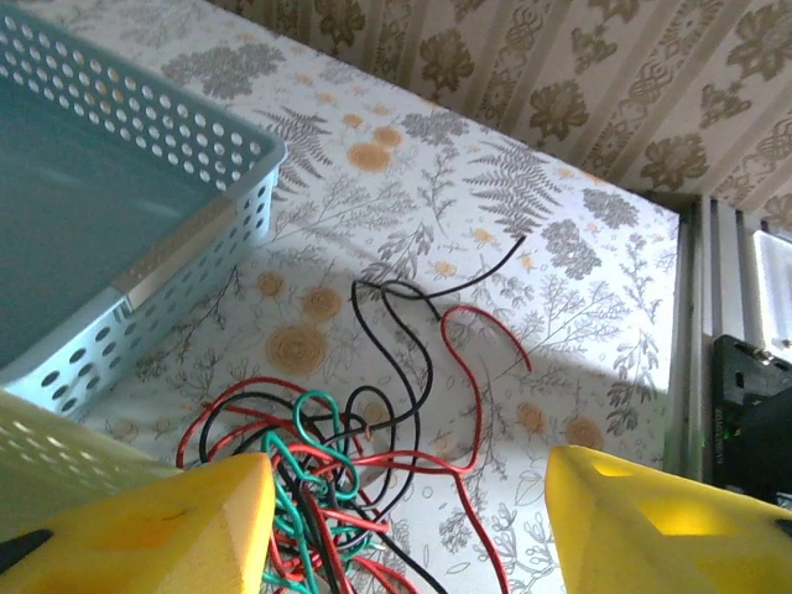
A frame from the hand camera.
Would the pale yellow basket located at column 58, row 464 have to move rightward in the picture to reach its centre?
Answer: yes
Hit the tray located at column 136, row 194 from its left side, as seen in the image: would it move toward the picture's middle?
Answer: yes
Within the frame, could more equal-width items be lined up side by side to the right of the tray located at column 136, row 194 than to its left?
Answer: yes
